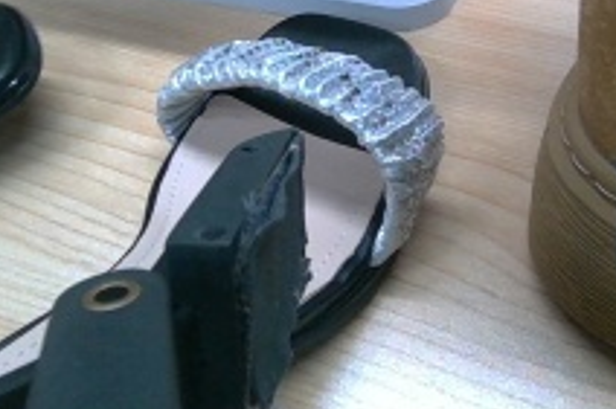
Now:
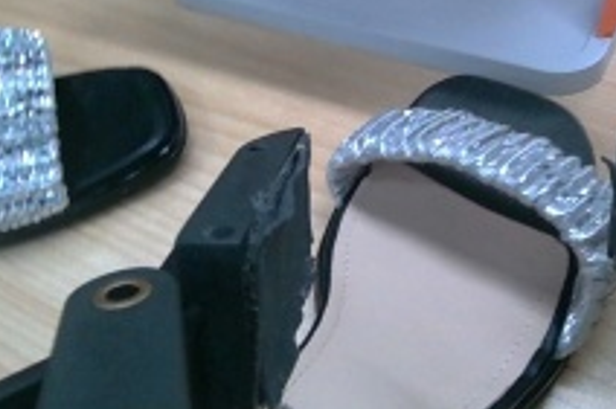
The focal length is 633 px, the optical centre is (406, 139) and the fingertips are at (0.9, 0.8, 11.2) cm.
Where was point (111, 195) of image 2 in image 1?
out of view
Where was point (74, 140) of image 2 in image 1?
out of view
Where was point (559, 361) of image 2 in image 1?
[374, 268]
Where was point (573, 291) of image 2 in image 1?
[385, 201]
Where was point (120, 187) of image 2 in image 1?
out of view
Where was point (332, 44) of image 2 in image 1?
[187, 0]
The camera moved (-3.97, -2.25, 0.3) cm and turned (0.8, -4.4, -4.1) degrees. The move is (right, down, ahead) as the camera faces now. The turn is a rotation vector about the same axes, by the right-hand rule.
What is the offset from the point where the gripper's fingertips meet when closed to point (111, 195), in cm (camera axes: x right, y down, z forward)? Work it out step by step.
Match in image 1: out of view, so can't triangulate
Depth ≈ 23.8 cm
Right of the camera = (x - centre x) × depth / focal length = (111 - 406) × 23.8 / 633 = -11.1 cm
Down from the camera = (y - centre y) × depth / focal length = (195 - 139) × 23.8 / 633 = 2.1 cm
Offset = (right, down, depth) - fingertips = (-11.1, 2.1, 23.8) - (0.9, 0.8, 11.2) = (-12.0, 1.3, 12.6) cm
Between the fingers? no
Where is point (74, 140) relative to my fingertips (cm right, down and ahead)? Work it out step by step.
Match in image 1: out of view, so can't triangulate
Depth ≈ 24.2 cm
Right of the camera = (x - centre x) × depth / focal length = (74 - 406) × 24.2 / 633 = -12.7 cm
Down from the camera = (y - centre y) × depth / focal length = (140 - 139) × 24.2 / 633 = 0.0 cm
Offset = (right, down, depth) - fingertips = (-12.7, 0.0, 24.2) - (0.9, 0.8, 11.2) = (-13.6, -0.8, 13.0) cm
Between the fingers? no
